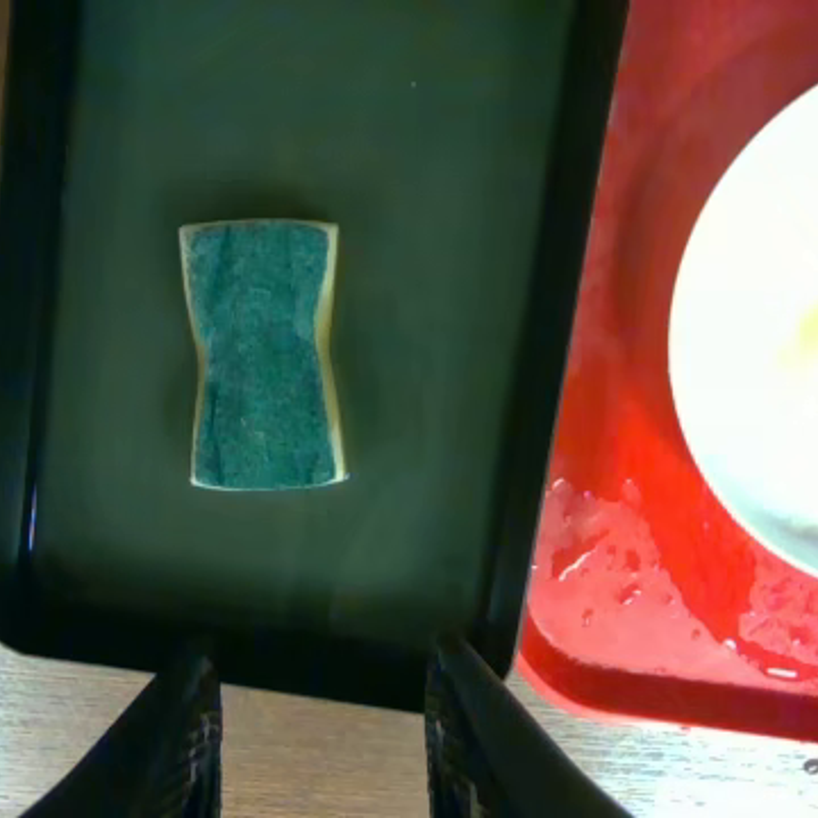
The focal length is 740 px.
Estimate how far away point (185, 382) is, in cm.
27.8
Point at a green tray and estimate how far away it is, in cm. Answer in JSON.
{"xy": [21, 341], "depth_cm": 26.0}
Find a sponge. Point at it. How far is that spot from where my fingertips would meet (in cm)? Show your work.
Where the fingertips would meet: at (323, 671), depth ≈ 9.5 cm
Sponge: at (262, 351), depth ≈ 24.8 cm
Forward = object depth - fingertip depth = 24.8 - 9.5 = 15.3 cm
Right of the fingertips ≈ -2.2 cm
Down from the fingertips ≈ -5.4 cm
Distance = sqrt(forward^2 + right^2 + down^2) = sqrt(15.3^2 + (-2.2)^2 + (-5.4)^2) = 16.4 cm
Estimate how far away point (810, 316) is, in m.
0.264
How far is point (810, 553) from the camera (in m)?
0.261
